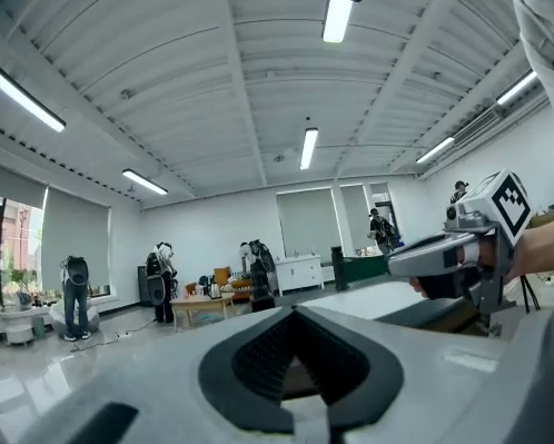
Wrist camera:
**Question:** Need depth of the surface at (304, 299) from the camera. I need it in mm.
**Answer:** Approx. 623 millimeters

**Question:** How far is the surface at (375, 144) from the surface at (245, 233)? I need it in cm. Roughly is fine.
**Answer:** Approx. 373 centimeters

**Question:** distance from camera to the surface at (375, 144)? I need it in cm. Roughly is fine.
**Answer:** Approx. 314 centimeters

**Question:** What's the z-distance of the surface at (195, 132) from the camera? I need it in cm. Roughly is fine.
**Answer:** Approx. 234 centimeters

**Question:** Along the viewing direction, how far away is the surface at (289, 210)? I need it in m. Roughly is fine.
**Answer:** Approx. 4.40 meters

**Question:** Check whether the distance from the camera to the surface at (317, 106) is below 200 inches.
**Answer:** Yes

